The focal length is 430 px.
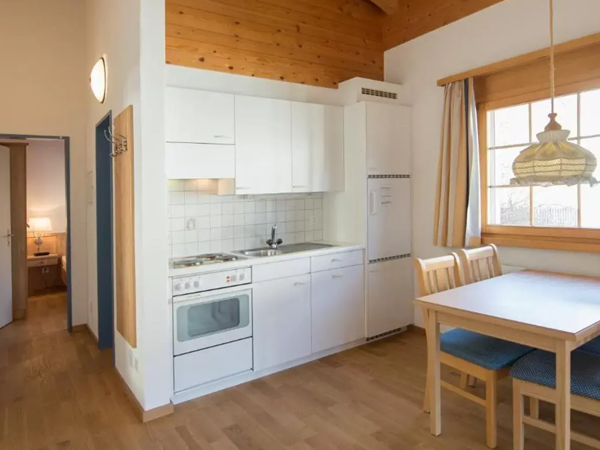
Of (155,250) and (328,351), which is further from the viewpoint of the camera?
(328,351)

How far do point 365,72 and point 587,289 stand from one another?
9.55 feet

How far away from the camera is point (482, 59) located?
3.51m

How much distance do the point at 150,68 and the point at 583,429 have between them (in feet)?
10.8

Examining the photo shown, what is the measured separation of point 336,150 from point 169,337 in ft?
7.08

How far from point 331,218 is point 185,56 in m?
1.92

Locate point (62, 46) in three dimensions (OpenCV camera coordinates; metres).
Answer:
(-2.43, -1.84, 4.48)

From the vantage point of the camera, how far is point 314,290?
3529 mm

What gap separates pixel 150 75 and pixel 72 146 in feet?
7.82

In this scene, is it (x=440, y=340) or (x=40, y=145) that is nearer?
(x=440, y=340)

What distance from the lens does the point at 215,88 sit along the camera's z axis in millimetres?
3556

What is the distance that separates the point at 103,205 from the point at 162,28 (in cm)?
182

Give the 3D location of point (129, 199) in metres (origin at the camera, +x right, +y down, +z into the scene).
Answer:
(-1.11, -0.17, 2.88)

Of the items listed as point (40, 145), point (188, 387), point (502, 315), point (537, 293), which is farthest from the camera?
point (40, 145)

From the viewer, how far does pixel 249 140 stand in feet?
11.2

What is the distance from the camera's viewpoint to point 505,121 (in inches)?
140

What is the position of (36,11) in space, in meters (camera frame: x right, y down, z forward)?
(-2.62, -2.14, 4.35)

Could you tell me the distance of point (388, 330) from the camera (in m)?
4.05

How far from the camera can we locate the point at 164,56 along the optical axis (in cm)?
276

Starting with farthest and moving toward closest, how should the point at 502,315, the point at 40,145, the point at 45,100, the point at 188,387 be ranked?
the point at 40,145 > the point at 45,100 > the point at 188,387 > the point at 502,315

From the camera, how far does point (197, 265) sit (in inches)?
122

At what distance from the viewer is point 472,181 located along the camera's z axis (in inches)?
140

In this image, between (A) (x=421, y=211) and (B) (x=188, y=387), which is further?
(A) (x=421, y=211)
